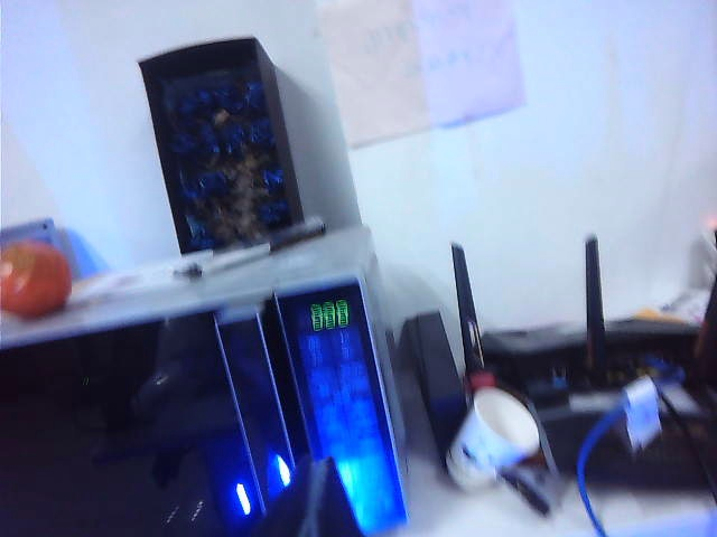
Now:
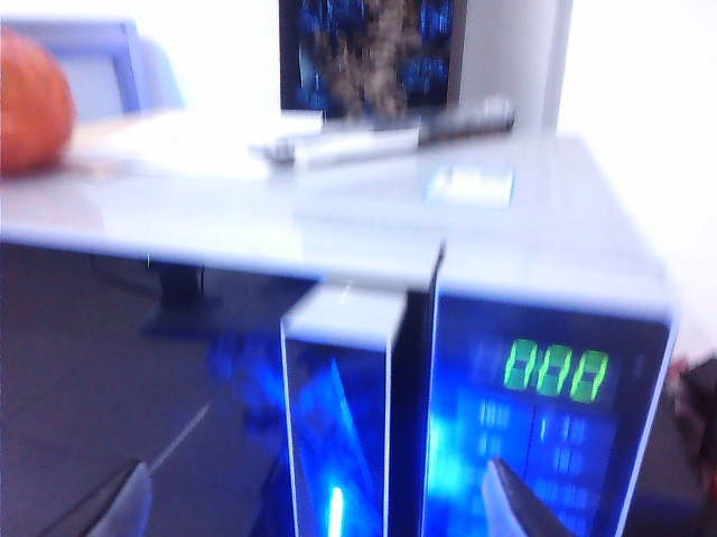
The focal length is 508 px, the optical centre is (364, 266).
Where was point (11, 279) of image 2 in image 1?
[67, 357]
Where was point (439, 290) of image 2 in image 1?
[276, 295]
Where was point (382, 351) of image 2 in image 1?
[255, 316]
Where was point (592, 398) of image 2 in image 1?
[347, 323]
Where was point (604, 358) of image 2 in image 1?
[344, 302]
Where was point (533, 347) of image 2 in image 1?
[319, 307]
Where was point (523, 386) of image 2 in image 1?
[321, 327]
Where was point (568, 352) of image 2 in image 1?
[332, 304]
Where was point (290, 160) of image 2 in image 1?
[199, 272]
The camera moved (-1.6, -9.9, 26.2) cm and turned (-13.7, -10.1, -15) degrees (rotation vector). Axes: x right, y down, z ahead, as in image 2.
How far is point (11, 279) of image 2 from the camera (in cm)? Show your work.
Same point in image 1: (67, 357)
Lens distortion: small
With the camera's turn undone = (67, 357) rotated by (13.7, 10.1, 15) degrees = (179, 171)
Shift in x = 179 − 11 = 168 px
Pixels from centre = 179 − 364 = -185 px
Depth = (focal length × move right − pixels from centre × move ahead) ÷ shift = (508 × (-1.6) − (-185) × 26.2) ÷ 168 = (-812.8 − (-4847)) ÷ 168 = 4034.2 ÷ 168 = 24.0 cm
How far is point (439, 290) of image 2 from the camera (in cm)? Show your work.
Same point in image 1: (276, 295)
Lens distortion: small
With the camera's turn undone = (276, 295) rotated by (13.7, 10.1, 15) degrees = (377, 162)
Shift in y = 162 − 290 = -128 px
Pixels from centre = 162 − 266 = -104 px
Depth = (focal length × move down − pixels from centre × move ahead) ÷ shift = (508 × (-9.9) − (-104) × 26.2) ÷ (-128) = (-5029.2 − (-2724.8)) ÷ (-128) = -2304.4 ÷ (-128) = 18.0 cm
